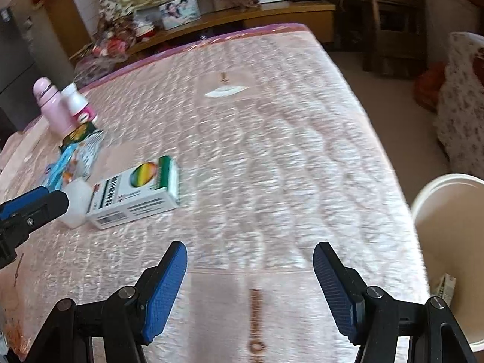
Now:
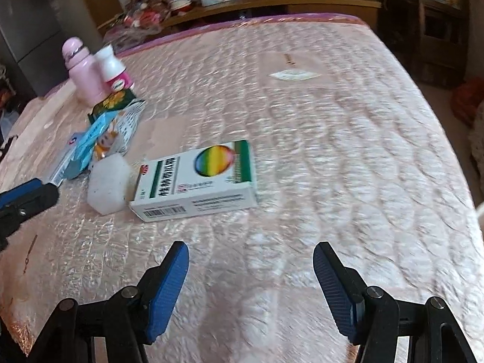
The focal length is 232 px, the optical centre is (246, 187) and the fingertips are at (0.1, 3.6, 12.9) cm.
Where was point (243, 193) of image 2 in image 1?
[161, 197]
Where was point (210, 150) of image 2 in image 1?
[141, 167]
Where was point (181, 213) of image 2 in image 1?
[124, 218]
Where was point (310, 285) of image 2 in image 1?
[218, 266]
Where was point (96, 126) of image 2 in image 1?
[64, 156]
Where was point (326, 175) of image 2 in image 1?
[236, 175]
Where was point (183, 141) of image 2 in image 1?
[130, 162]
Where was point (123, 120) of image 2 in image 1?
[84, 149]
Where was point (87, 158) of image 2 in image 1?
[58, 184]
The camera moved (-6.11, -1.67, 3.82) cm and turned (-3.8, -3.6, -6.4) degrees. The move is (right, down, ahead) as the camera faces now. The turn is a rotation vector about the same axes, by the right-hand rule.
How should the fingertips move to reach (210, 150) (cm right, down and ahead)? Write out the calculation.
Same point in image 1: (141, 167)
Lens distortion: too large to triangulate
Depth ≈ 18.7 cm
Right of the camera = (x − centre x) × depth ÷ focal length = (210 − 246) × 18.7 ÷ 232 = -2.9 cm
Down from the camera = (y − centre y) × depth ÷ focal length = (150 − 187) × 18.7 ÷ 232 = -3.0 cm
From the fingertips = (right, down, depth) − fingertips = (-2.9, -3.0, 18.7) − (0.1, 3.6, 12.9) = (-3.0, -6.6, 5.8) cm
Between the fingers? no
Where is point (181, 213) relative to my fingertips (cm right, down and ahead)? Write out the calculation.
Same point in image 1: (124, 218)
Lens distortion: too large to triangulate
Depth ≈ 18.2 cm
Right of the camera ≈ -5.3 cm
Down from the camera ≈ 2.1 cm
From the fingertips = (right, down, depth) − fingertips = (-5.3, 2.1, 18.2) − (0.1, 3.6, 12.9) = (-5.4, -1.5, 5.3) cm
Between the fingers? no
